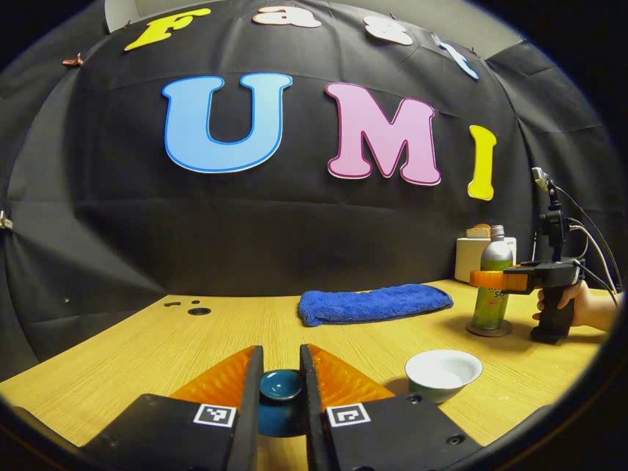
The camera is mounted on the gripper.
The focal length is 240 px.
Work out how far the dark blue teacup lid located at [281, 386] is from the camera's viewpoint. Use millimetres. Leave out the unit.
96
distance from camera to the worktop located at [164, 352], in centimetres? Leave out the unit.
24.0
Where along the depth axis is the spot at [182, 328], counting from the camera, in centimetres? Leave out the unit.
34.2
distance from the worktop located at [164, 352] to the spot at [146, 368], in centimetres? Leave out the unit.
5.4
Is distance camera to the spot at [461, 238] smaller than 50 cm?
No.
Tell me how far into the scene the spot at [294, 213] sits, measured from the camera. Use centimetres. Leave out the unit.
55.2
